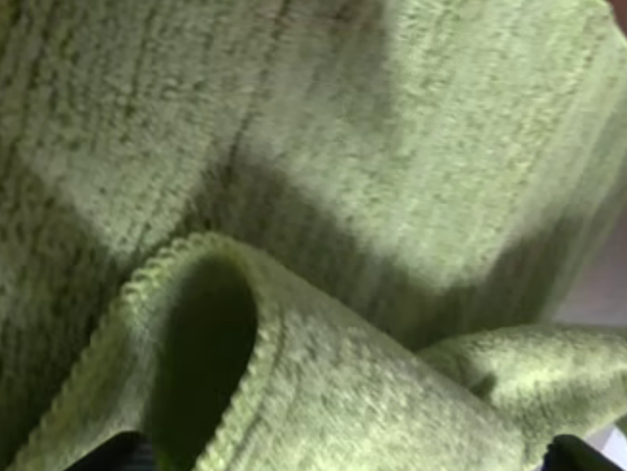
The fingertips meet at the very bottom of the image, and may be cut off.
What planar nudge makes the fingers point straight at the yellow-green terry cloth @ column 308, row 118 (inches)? Left by 0.2 in and up by 1.5 in
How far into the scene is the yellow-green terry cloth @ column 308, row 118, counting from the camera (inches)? 5.3 in
